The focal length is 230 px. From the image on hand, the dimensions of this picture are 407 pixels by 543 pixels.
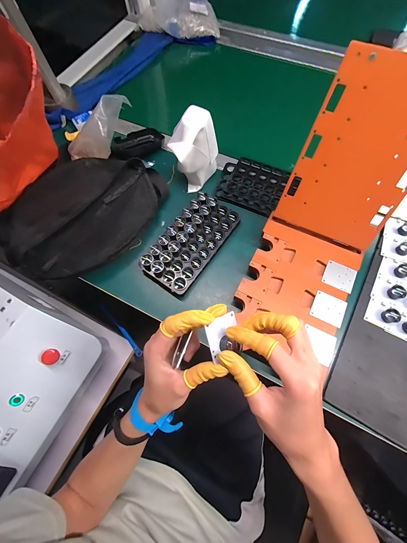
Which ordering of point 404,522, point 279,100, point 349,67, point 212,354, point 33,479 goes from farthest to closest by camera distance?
point 279,100, point 404,522, point 33,479, point 349,67, point 212,354

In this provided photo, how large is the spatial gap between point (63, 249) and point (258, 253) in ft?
1.17

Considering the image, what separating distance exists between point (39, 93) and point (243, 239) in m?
0.42

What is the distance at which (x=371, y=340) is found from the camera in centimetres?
36.8

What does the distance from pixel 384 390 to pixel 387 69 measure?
1.421 ft

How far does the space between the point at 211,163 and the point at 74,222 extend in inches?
11.57

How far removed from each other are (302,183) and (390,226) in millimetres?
210

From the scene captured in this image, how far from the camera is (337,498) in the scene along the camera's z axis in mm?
222

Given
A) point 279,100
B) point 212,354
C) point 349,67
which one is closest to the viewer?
point 212,354

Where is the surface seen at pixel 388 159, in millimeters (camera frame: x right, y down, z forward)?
(257, -156, 320)

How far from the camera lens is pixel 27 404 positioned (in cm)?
42.7

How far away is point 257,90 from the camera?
0.84 metres

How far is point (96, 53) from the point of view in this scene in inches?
27.44

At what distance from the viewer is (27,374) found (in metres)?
0.42

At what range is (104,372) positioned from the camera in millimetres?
544

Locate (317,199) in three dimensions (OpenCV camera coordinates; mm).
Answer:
(186, -117, 376)

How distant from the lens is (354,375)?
353 mm

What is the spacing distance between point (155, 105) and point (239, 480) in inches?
51.84

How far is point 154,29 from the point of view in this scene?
2.345ft

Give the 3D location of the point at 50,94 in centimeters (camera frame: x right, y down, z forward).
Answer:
(-35.8, -41.3, 53.8)

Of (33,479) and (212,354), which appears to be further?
(33,479)

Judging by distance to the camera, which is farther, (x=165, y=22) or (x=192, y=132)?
(x=165, y=22)

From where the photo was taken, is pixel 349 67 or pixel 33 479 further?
pixel 33 479
